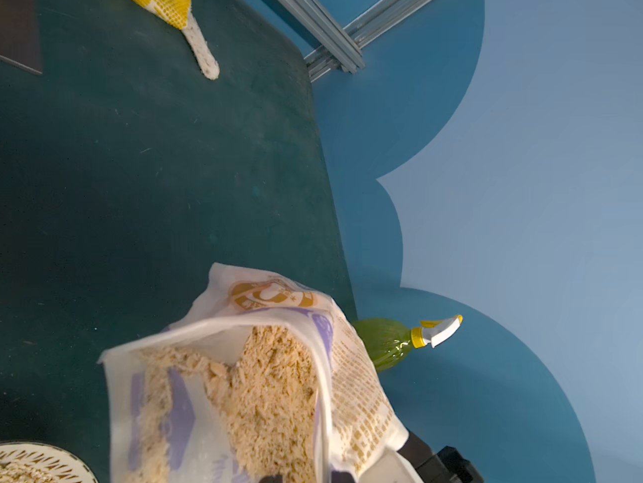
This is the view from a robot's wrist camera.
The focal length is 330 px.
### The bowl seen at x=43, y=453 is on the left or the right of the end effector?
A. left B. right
A

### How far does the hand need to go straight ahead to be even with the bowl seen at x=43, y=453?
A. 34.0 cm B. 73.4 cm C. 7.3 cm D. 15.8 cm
C

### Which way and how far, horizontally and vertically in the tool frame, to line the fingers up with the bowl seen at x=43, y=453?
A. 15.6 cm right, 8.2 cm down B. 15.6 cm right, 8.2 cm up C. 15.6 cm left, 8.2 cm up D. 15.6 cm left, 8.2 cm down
D

